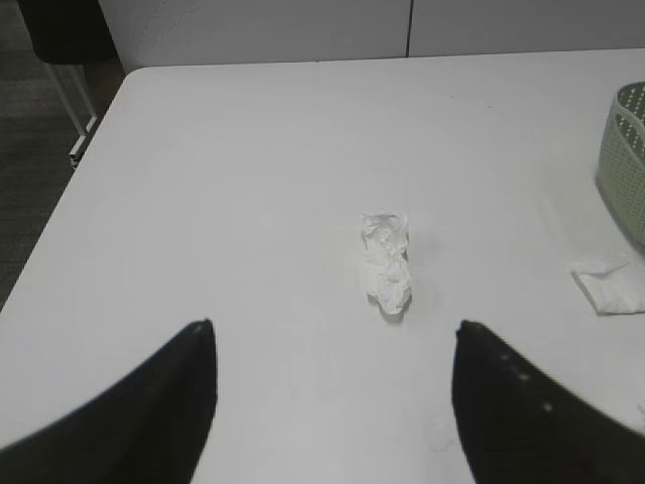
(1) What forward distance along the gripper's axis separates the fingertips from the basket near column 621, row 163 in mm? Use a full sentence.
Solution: In the pointing direction, the distance still to close between the jaws and the basket is 332 millimetres.
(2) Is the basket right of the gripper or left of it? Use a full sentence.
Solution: Compared with the jaws, the basket is off to the right.
